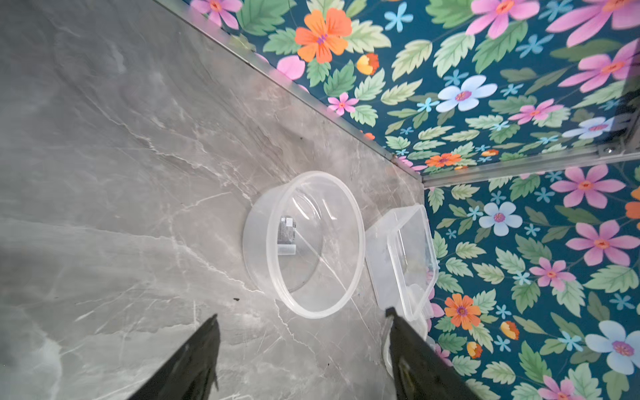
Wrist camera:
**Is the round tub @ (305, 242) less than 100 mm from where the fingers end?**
no

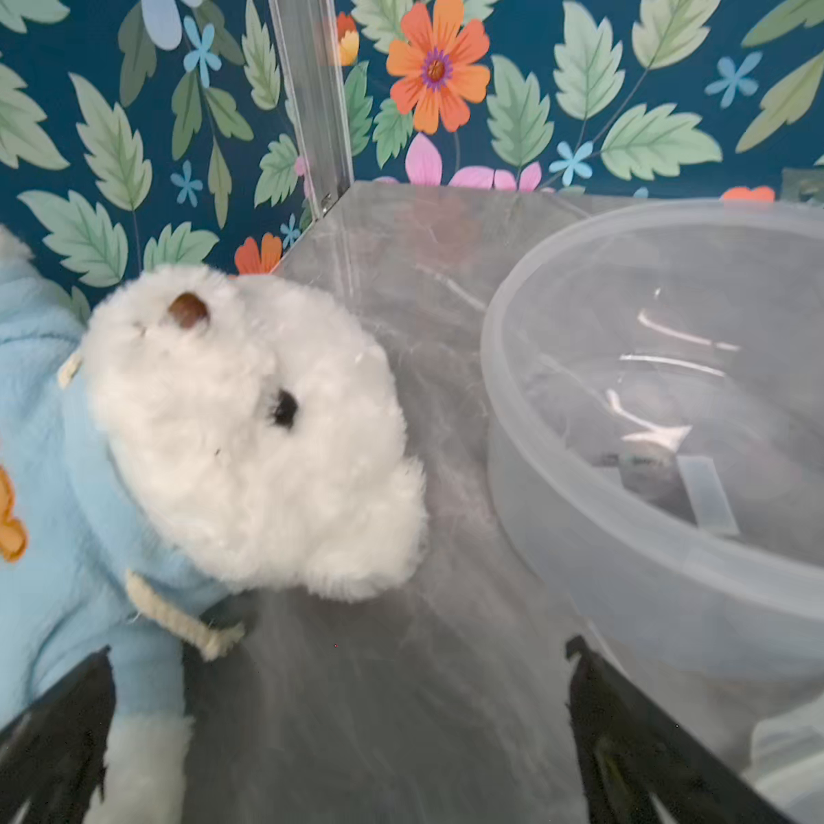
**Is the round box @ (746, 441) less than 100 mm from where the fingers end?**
no

